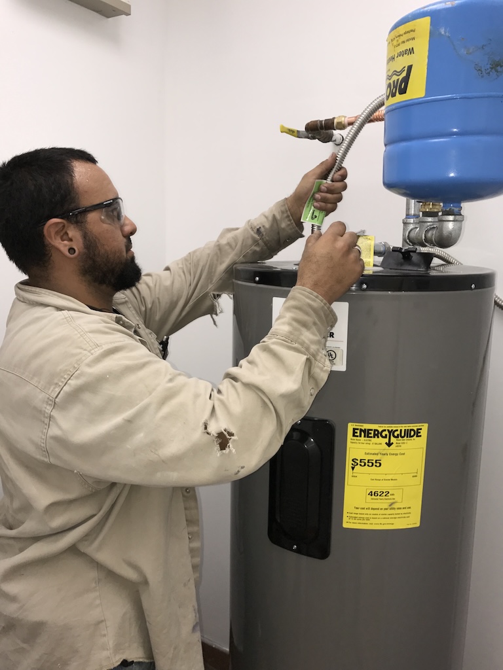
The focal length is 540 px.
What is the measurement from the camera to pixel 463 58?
2.16 ft

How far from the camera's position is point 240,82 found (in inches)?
54.9

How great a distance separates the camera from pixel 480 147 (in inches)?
26.3

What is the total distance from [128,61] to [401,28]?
0.94 m

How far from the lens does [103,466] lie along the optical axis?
2.38 ft

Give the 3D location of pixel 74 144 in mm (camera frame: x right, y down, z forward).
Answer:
(-428, -460, 1294)

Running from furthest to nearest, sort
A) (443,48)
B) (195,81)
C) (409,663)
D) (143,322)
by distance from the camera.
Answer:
(195,81) → (143,322) → (409,663) → (443,48)

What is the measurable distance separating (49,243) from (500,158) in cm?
67

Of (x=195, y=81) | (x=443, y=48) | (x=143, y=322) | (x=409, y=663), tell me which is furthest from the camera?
(x=195, y=81)

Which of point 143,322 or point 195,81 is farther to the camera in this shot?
point 195,81

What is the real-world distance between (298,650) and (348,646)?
3.4 inches

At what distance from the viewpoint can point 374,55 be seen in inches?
46.0

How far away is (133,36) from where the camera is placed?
142 cm

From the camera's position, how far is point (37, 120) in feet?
3.96

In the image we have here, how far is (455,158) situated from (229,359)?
986 millimetres

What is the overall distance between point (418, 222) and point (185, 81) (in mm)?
937

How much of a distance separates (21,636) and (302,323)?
71cm

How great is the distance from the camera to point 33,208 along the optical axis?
86cm

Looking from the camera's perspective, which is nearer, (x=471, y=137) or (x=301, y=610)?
(x=471, y=137)

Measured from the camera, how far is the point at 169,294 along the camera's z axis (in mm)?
1199

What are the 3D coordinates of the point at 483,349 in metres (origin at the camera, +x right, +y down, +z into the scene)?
(0.35, 0.02, 0.81)

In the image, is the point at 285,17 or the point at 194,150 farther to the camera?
the point at 194,150

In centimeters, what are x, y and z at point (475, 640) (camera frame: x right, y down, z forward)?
(52, 72, 125)
